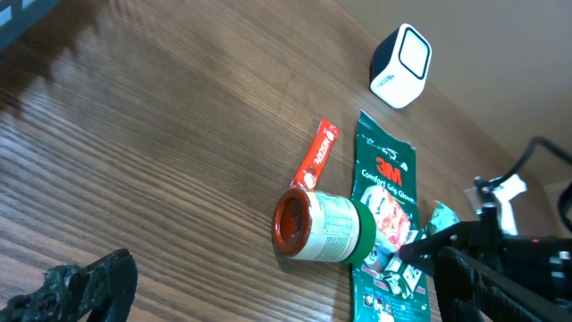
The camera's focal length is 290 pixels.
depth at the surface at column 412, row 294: 35.9 centimetres
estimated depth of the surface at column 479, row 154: 71.1 centimetres
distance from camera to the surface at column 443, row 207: 45.6 centimetres
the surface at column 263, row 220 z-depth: 29.7 centimetres
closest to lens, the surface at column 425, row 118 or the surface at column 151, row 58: the surface at column 151, row 58
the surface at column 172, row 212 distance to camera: 24.9 centimetres
